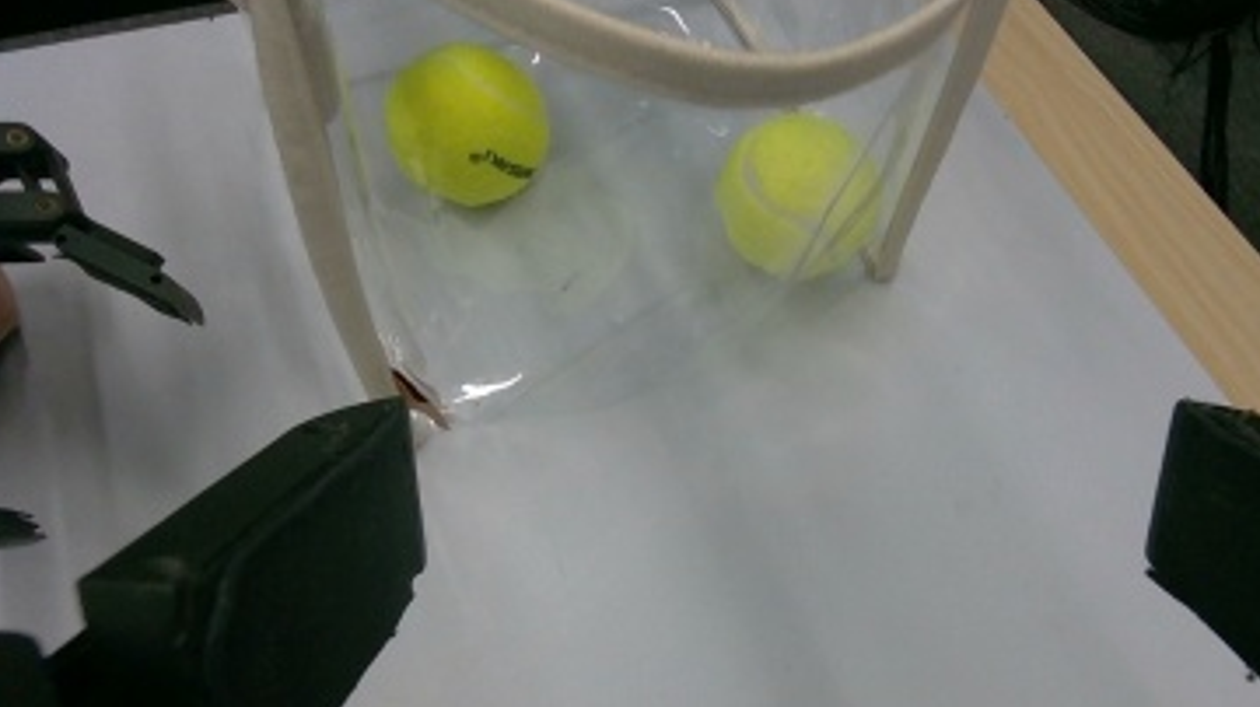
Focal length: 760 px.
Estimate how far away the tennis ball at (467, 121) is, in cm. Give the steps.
Actual span ≈ 6.5 cm
Endpoints: (433, 191), (500, 56)
Span in the image = sqrt((500 - 433)^2 + (191 - 56)^2) = 151 px
Distance = focal length * actual span / span in the image = 760 * 6.5 / 151 = 32.7 cm
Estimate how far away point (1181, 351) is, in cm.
35.4
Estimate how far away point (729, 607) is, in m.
0.29
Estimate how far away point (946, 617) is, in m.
0.29
